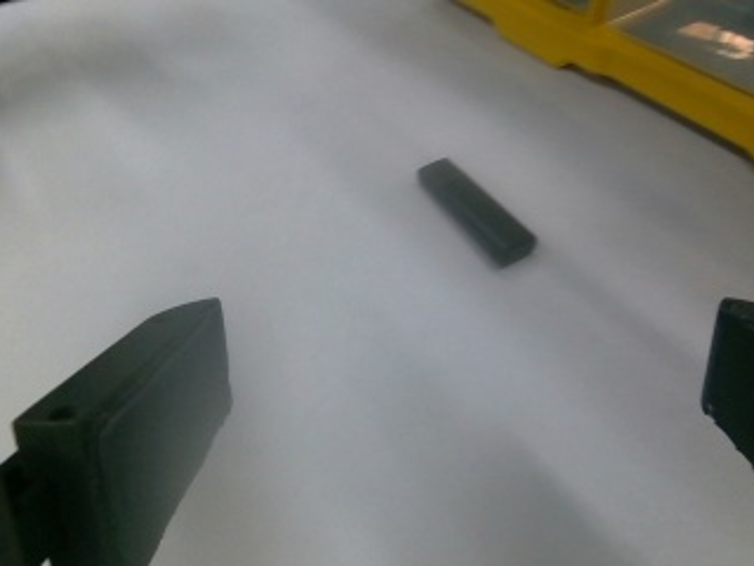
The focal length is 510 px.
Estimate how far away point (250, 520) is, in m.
0.143
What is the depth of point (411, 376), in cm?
16.8
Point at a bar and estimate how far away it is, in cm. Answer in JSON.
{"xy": [477, 211], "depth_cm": 20.5}
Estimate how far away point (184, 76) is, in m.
0.299
